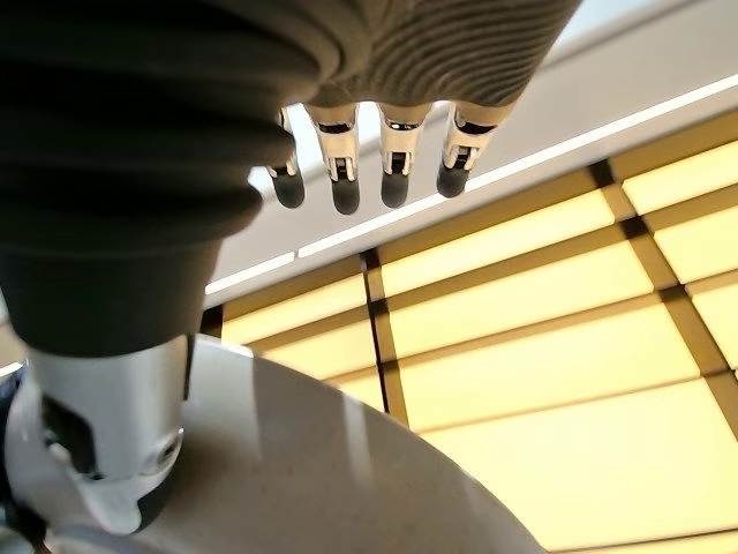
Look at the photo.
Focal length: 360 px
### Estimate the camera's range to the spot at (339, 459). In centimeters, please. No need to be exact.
11 cm

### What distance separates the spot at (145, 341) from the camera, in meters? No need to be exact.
0.06 m

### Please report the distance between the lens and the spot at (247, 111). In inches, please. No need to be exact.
2 in

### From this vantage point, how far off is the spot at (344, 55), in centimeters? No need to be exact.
6 cm

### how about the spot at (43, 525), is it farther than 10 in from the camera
no

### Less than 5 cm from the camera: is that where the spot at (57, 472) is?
no

